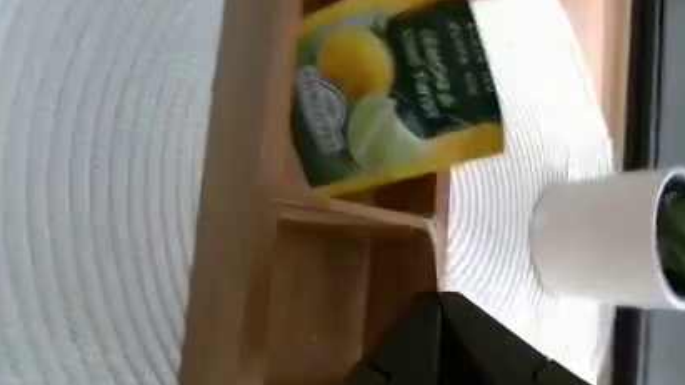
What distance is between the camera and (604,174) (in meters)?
0.355

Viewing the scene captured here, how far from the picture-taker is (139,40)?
0.195 meters

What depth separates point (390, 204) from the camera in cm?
20.7

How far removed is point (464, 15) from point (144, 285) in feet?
0.453

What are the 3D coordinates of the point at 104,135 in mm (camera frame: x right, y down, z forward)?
(-78, -18, 185)

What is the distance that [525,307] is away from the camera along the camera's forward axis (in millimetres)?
296

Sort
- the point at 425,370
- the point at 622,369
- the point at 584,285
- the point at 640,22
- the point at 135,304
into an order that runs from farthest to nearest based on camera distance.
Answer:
the point at 640,22 > the point at 622,369 > the point at 584,285 > the point at 135,304 > the point at 425,370

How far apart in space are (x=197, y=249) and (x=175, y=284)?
0.014 meters

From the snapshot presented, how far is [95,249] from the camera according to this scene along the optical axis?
7.09 inches

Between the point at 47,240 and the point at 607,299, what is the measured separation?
0.265m

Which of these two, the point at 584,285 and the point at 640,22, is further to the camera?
the point at 640,22

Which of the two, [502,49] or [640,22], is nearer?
[502,49]

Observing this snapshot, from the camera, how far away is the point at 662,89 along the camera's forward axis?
1.252ft

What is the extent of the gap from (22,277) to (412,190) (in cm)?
13.0

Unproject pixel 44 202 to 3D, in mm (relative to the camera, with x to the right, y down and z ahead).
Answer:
(-91, 3, 174)

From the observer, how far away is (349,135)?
0.199 metres

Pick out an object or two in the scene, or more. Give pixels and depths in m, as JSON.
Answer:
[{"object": "yellow-green sachet", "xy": [392, 94], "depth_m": 0.188}]

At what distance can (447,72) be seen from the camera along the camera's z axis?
17.8cm
